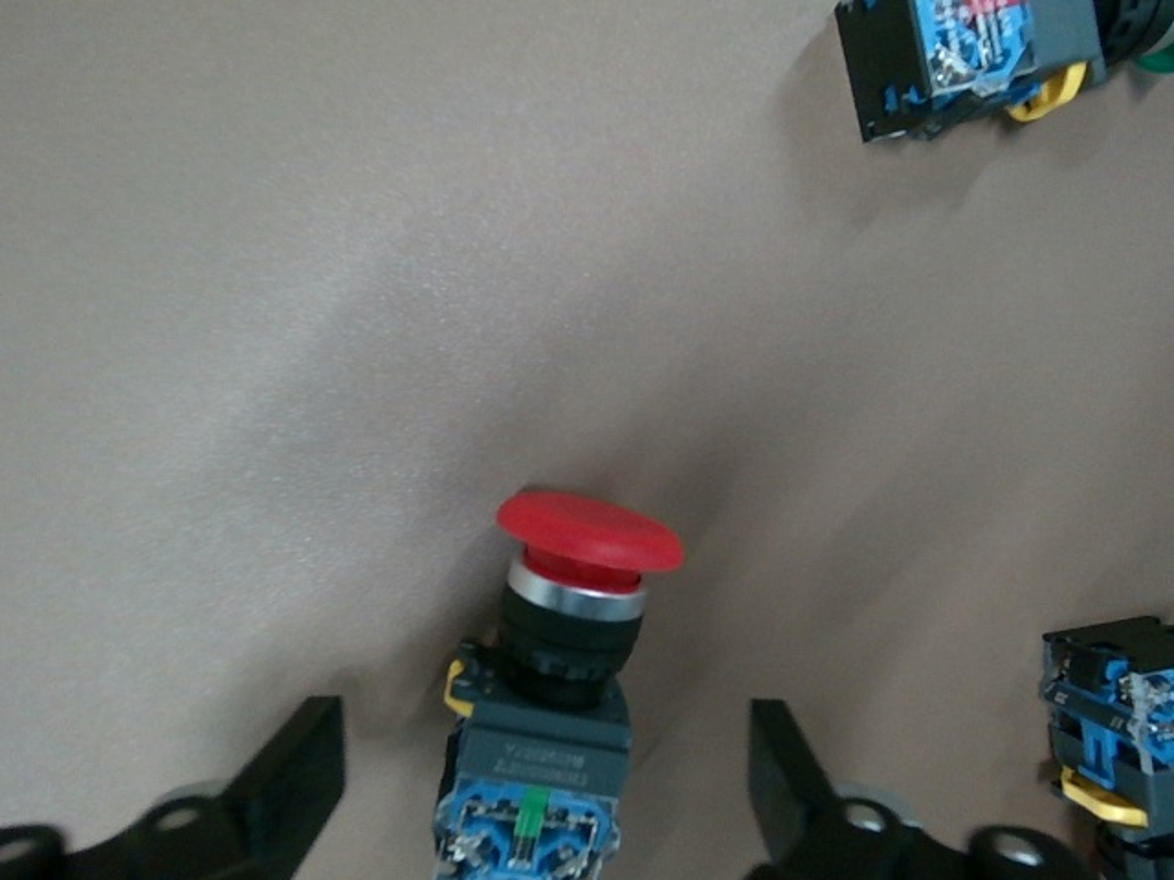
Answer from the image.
Q: Along its longest axis, how long is the red-capped button? Tell me briefly.
A: Somewhere around 3.5 centimetres.
Q: Range to the red-capped button? Answer in a sentence.
A: It's about 13.2 centimetres away.
